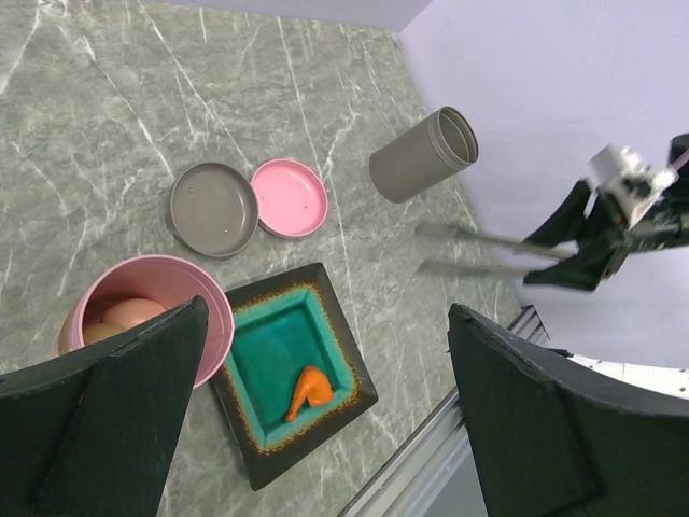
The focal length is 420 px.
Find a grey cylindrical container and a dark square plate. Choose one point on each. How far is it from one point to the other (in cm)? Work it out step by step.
Grey cylindrical container: pixel (438, 148), depth ≈ 63.4 cm
Dark square plate: pixel (291, 323), depth ≈ 53.7 cm
Difference in the image plane ≈ 32.6 cm
Depth difference = 63.4 - 53.7 = 9.7 cm
Straight-line distance = sqrt(difference in the image plane^2 + depth difference^2) = sqrt(32.6^2 + 9.7^2) = 34.0 cm
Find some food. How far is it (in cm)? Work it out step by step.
Pixel: (130, 312)
Edges: (109, 323), (153, 302)
Span in the image = sqrt((153 - 109)^2 + (323 - 302)^2) = 49 px
Physical span ≈ 4.1 cm
Distance from the camera = focal length * physical span / span in the image = 420 * 4.1 / 49 = 35.1 cm
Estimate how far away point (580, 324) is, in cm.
92.1
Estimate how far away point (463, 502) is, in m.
0.652
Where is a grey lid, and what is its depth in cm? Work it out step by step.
Pixel: (213, 207)
Edges: (213, 163), (213, 256)
Span in the image = 256 - 163 = 93 px
Physical span ≈ 11.2 cm
Distance from the camera = focal length * physical span / span in the image = 420 * 11.2 / 93 = 50.6 cm
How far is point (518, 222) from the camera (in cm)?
93.7
